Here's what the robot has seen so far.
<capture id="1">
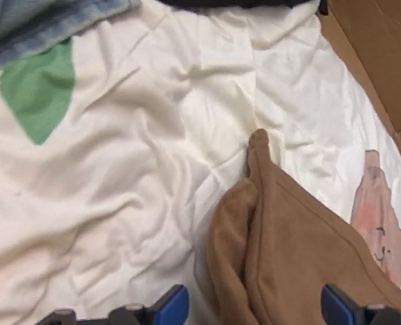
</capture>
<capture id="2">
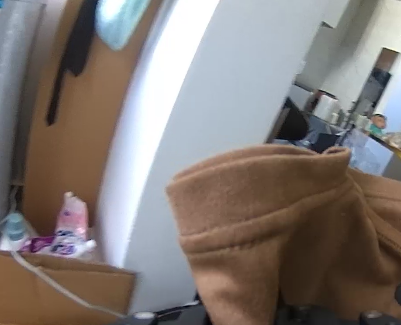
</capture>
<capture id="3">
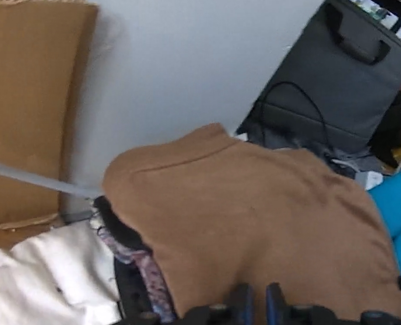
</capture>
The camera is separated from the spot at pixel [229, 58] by 24.9 cm.
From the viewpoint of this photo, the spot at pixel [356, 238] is 24.2 cm away.
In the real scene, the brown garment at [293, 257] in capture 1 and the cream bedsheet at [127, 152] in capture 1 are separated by 15.0 cm, point to point.
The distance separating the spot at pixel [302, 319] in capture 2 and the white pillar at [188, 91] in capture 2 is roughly 50.4 cm.
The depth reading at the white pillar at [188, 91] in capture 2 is 56.3 cm.
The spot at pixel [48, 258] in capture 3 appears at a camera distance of 23.2 cm.
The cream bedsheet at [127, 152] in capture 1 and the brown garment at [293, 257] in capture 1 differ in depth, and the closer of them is the cream bedsheet.
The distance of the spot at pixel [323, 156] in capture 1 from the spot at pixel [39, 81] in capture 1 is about 28.3 cm.
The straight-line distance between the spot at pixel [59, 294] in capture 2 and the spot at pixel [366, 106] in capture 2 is 318.9 cm.
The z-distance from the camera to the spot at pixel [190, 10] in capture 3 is 20.9 cm.
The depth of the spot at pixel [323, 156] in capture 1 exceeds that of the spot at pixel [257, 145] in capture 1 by 7.8 cm.
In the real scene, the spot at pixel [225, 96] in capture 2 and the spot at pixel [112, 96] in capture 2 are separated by 37.0 cm, point to point.
